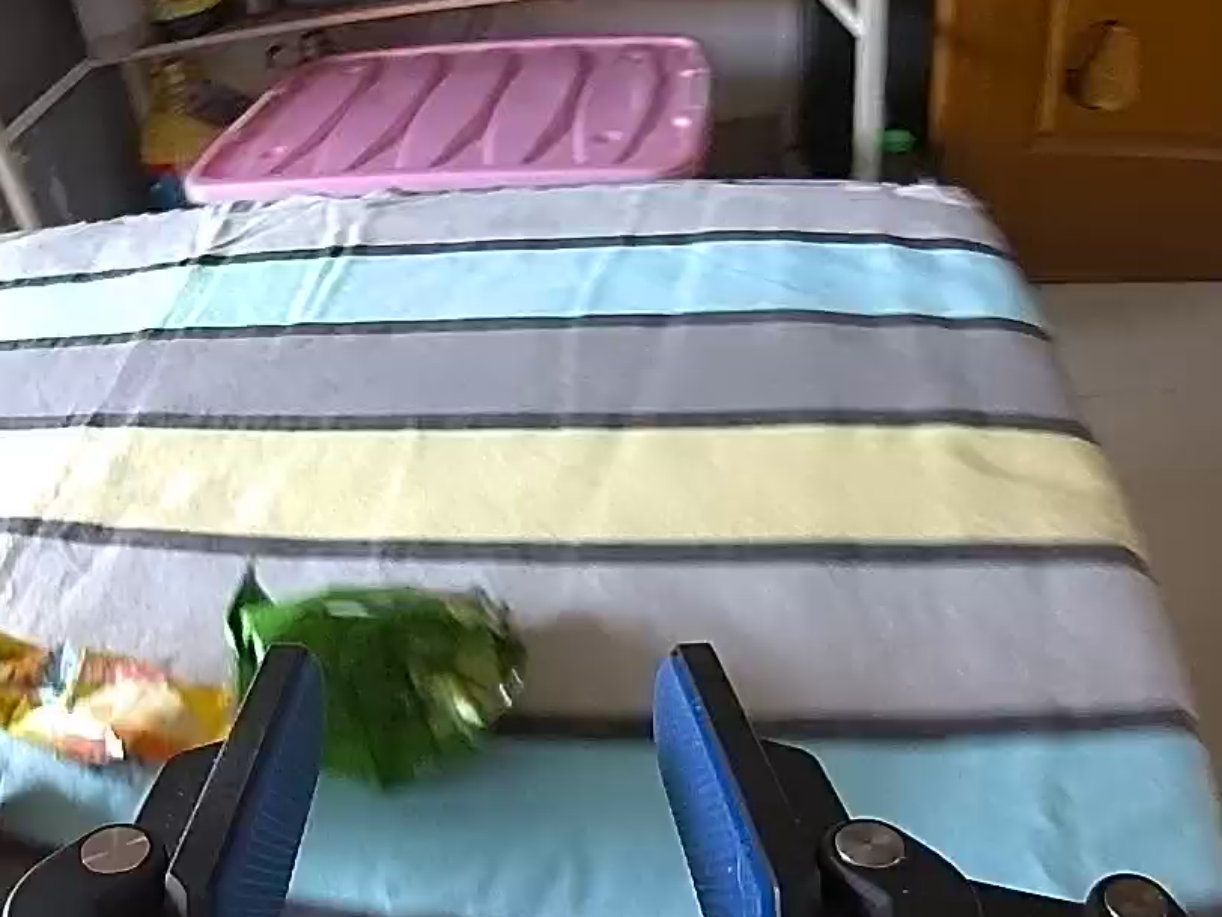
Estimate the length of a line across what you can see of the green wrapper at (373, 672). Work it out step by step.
True size ≈ 4.1 cm
Edges: (363, 778), (382, 588)
Apparent size = √((382 − 363)² + (778 − 588)²) = 191 px
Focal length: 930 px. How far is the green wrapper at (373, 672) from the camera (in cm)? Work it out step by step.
Distance = focal length × true size ÷ apparent size = 930 × 4.1 ÷ 191 = 20.0 cm
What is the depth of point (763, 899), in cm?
7.2
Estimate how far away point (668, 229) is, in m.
0.34
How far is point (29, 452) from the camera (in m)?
0.30
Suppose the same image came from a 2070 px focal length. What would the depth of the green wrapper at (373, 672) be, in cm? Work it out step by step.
Distance = focal length × true size ÷ apparent size = 2070 × 4.1 ÷ 191 = 44.4 cm
